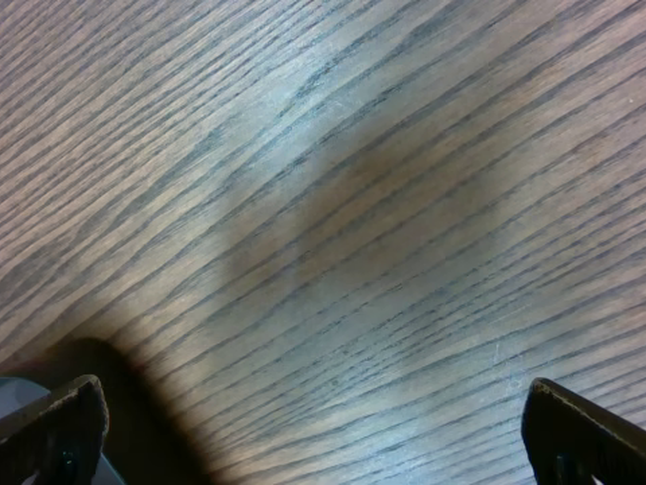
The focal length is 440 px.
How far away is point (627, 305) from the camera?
0.165 m

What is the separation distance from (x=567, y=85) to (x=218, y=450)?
0.203 metres

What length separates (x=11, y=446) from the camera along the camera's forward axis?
0.216 feet

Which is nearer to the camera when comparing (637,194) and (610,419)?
(610,419)

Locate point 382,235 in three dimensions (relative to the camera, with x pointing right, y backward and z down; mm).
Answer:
(23, -166, -3)

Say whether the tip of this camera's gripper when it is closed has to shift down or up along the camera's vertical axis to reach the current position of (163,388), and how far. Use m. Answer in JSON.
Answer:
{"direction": "down", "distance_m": 0.030}

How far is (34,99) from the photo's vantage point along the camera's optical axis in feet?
0.538

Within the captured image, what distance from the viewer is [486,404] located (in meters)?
0.180

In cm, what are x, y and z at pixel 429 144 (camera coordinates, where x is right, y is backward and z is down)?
(3.8, -15.7, -3.5)

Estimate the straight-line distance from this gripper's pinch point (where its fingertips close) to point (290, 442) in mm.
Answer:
113

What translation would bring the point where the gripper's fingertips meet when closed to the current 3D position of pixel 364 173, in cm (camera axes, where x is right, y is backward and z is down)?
(1.8, -6.6, -6.0)

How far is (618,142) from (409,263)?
0.082 metres

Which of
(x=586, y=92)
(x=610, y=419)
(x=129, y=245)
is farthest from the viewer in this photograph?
(x=129, y=245)

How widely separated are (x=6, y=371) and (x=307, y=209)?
0.527ft

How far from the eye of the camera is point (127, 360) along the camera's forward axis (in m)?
0.190

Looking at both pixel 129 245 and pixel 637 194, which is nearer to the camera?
pixel 637 194

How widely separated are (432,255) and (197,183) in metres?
0.094

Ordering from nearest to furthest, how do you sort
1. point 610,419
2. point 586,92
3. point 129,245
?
point 610,419 → point 586,92 → point 129,245

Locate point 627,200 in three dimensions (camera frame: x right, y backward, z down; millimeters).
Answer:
(108, -156, -15)

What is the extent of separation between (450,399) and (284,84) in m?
0.140

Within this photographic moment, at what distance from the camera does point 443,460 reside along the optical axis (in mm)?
189

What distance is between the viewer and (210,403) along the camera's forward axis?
192 mm

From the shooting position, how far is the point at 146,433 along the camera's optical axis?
7.02 inches

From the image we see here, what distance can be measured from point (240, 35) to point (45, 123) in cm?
8.5

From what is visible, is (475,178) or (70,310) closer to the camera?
(475,178)

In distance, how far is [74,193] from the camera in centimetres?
17.2

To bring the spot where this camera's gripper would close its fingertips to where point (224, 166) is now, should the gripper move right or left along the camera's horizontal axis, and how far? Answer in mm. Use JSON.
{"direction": "left", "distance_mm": 35}
